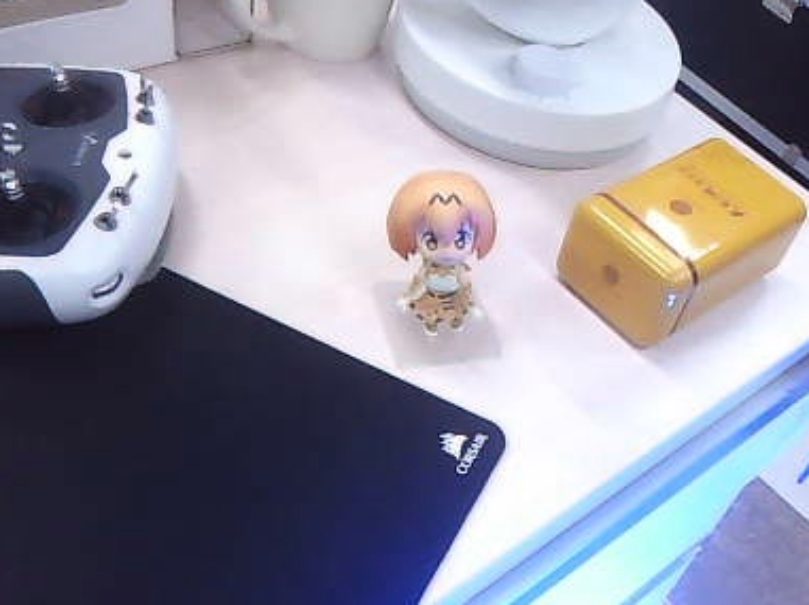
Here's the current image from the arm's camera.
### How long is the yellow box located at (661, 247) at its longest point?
Somewhere around 14.4 centimeters.

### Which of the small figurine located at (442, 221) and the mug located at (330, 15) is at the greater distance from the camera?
The farther one is the mug.

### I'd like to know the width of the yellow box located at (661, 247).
Close to 8.9 centimeters.

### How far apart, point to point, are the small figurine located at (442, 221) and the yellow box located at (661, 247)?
13.6 centimeters or so.

